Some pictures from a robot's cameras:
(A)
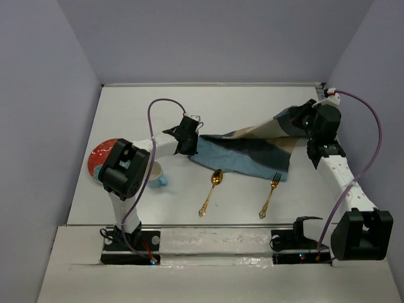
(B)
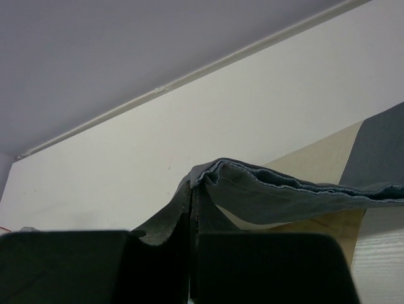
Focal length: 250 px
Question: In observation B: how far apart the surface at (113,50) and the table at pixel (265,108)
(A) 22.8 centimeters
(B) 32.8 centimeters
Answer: (B) 32.8 centimeters

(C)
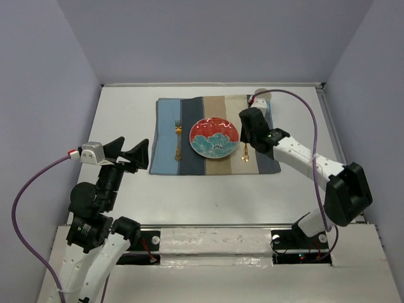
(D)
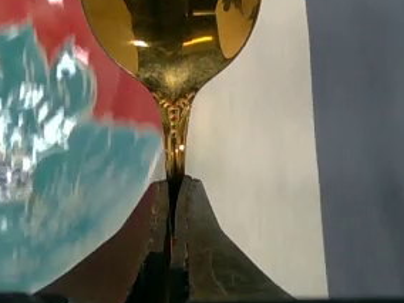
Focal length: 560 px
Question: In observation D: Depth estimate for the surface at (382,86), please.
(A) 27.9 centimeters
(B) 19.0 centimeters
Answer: (A) 27.9 centimeters

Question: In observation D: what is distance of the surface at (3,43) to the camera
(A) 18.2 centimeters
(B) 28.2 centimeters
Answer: (B) 28.2 centimeters

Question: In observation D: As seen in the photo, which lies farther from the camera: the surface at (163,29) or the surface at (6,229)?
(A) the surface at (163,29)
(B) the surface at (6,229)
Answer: (B) the surface at (6,229)

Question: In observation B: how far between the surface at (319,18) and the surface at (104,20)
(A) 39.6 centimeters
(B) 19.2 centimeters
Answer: (A) 39.6 centimeters

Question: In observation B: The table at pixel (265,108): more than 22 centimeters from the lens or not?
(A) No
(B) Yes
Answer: (B) Yes

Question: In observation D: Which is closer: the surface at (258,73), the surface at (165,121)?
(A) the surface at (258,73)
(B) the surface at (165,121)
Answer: (B) the surface at (165,121)

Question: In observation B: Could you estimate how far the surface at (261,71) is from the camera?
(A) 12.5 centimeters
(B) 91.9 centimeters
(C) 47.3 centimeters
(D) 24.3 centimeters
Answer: (C) 47.3 centimeters

